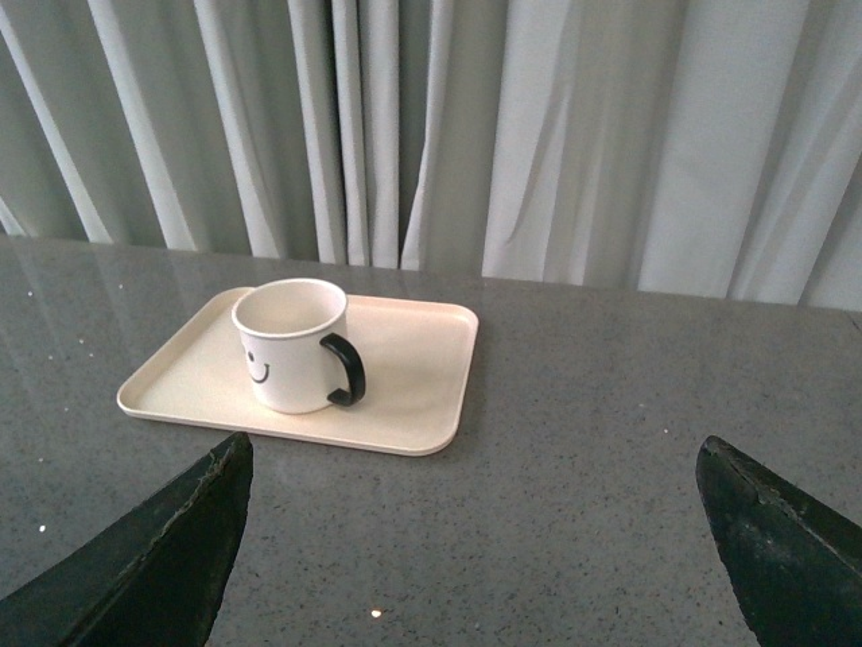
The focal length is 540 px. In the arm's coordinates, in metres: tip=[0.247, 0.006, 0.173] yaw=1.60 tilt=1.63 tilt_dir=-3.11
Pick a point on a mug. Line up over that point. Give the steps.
Mug: pixel (318, 364)
Where the gripper would land: below the picture
Gap right in the picture ~ -0.105 m
Gap up in the picture ~ 0.292 m
Picture right, in the arm's axes = (cos(yaw), sin(yaw)) = (cos(1.60), sin(1.60)) = (-0.029, 1.000)
Picture up, in the arm's axes = (-sin(yaw), cos(yaw)) = (-1.000, -0.029)
Move = gap right * picture right + gap up * picture up = -0.105 * (-0.029, 1.000) + 0.292 * (-1.000, -0.029) = (-0.289, -0.113) m
Goal = tip + move = (0.247, 0.006) + (-0.289, -0.113) = (-0.042, -0.107) m
Distance to move = sqrt((-0.289)**2 + (-0.113)**2) = 0.310 m
Lined up to begin with (within 0.02 m)? 0.310 >= 0.02, so no
